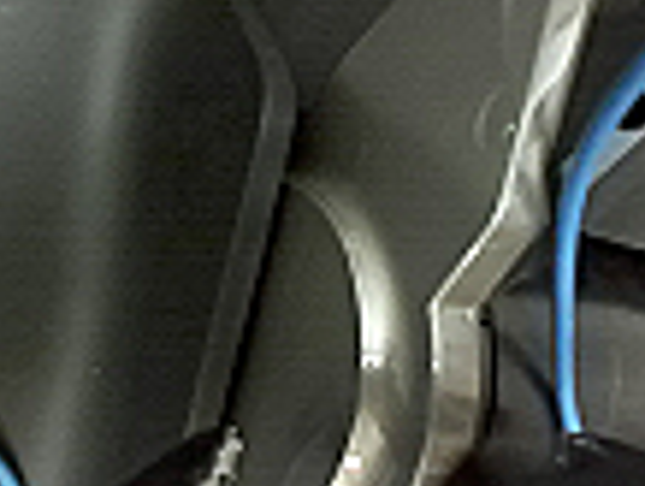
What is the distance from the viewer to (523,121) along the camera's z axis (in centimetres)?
11.2

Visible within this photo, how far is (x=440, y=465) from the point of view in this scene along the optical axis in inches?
4.54

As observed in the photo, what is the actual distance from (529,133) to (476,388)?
0.06 metres

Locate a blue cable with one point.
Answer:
(565, 251)

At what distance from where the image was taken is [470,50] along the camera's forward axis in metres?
0.12

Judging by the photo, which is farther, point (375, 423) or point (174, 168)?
point (174, 168)

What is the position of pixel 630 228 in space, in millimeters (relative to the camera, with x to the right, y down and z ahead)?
(74, -4, 131)

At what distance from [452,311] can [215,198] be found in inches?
2.70

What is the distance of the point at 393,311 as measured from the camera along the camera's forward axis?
4.70 inches

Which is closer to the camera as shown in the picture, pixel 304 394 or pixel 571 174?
pixel 571 174

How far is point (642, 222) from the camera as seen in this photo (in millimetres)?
131

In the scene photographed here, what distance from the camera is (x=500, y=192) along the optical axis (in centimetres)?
10.9

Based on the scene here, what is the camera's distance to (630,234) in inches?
5.24

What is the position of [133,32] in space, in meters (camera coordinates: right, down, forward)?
(-0.055, -0.061, 0.151)

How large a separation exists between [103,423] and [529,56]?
5.86 inches

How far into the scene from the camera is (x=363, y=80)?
0.14 metres

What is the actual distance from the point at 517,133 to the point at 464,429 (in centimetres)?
6.5
